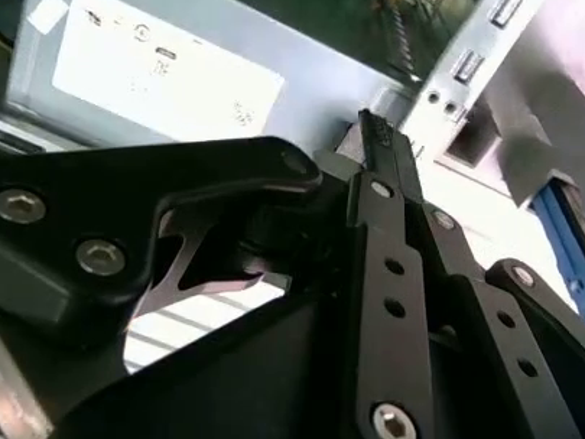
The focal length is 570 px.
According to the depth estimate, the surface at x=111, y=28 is 205 millimeters from the camera.
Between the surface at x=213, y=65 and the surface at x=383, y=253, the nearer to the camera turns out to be the surface at x=383, y=253.
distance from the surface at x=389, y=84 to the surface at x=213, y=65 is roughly 65 millimeters
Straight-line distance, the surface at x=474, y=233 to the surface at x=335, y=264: 351 millimeters.
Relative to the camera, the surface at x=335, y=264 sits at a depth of 104 millimeters.
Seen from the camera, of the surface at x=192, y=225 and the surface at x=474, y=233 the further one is the surface at x=474, y=233.
